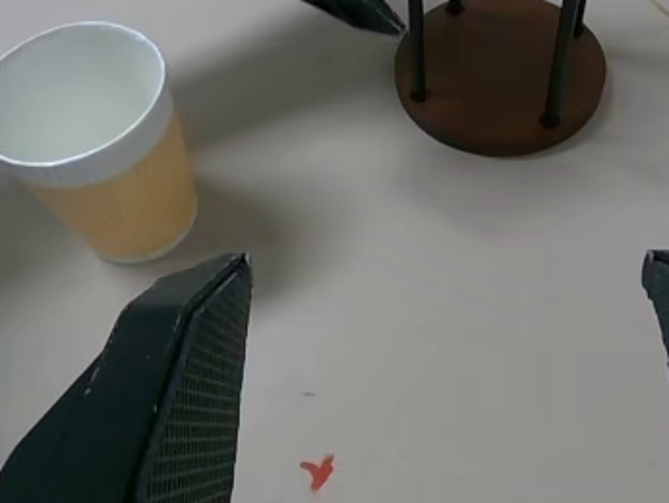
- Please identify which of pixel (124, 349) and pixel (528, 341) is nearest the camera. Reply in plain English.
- Closer: pixel (124, 349)
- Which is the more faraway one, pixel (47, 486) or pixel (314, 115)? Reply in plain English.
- Pixel (314, 115) is farther.
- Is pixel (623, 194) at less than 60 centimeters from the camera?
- Yes.
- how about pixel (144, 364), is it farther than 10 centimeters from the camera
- No.
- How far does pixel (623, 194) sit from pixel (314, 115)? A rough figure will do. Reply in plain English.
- About 15 centimeters, straight-line.
